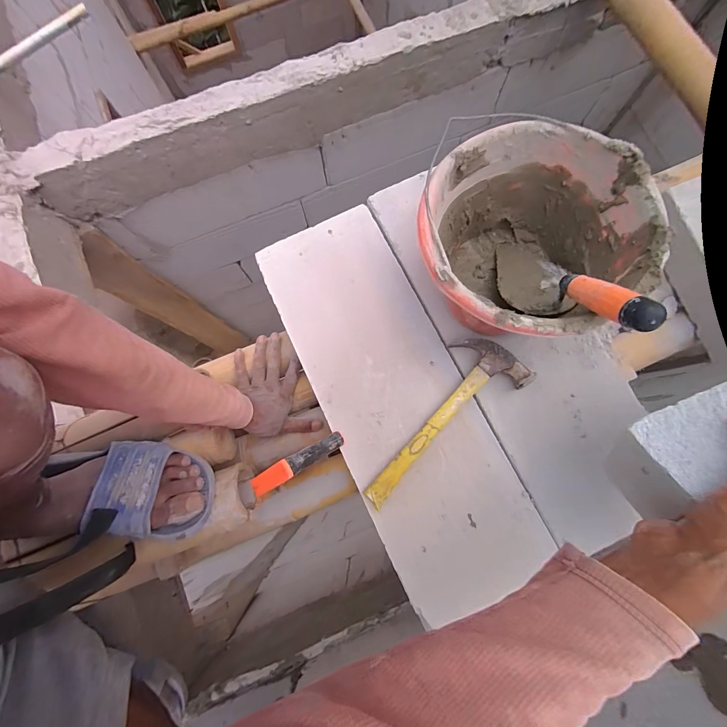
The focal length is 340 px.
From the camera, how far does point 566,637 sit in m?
0.21

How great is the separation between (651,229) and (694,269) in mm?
303

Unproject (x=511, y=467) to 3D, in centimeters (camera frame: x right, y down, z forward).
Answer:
(19.9, 14.0, 45.3)

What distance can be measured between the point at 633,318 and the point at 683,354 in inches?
17.63

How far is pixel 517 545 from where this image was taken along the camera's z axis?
43.3cm

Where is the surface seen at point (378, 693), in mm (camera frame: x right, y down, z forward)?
(9, 213, 218)

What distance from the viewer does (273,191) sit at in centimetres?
102.1

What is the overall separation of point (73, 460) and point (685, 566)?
635mm

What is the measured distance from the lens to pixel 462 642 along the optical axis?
0.747 ft

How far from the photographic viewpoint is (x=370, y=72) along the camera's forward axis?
2.689ft

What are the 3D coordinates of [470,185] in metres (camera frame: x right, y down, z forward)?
(0.133, -0.221, 0.420)

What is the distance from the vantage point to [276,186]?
1.01 m

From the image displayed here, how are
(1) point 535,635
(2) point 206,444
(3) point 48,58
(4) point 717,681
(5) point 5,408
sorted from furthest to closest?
(3) point 48,58, (2) point 206,444, (4) point 717,681, (1) point 535,635, (5) point 5,408

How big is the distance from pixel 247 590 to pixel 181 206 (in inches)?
43.11

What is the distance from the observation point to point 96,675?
0.32 meters

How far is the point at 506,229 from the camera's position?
49.5 centimetres

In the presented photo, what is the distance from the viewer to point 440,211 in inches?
15.66

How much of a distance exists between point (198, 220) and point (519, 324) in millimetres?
1012

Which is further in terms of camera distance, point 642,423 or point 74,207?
point 74,207

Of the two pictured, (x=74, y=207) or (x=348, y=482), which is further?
(x=74, y=207)

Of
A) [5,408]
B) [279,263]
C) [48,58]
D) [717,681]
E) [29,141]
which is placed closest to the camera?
[5,408]

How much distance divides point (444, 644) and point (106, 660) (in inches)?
13.71
